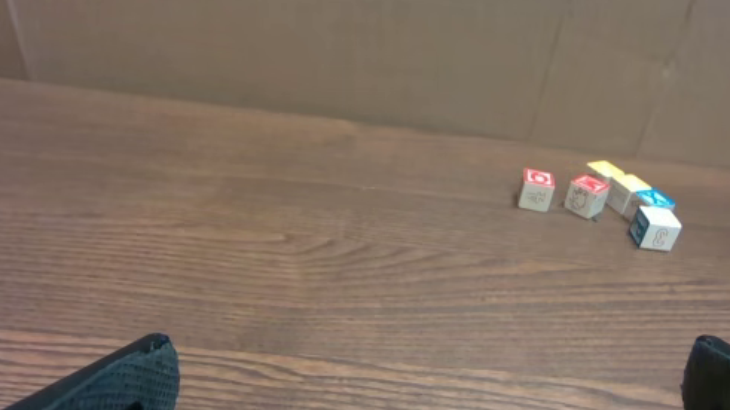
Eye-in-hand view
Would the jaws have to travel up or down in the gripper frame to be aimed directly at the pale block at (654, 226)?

down

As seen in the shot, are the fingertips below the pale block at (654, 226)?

yes

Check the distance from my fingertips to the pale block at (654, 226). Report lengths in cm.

~40.0cm

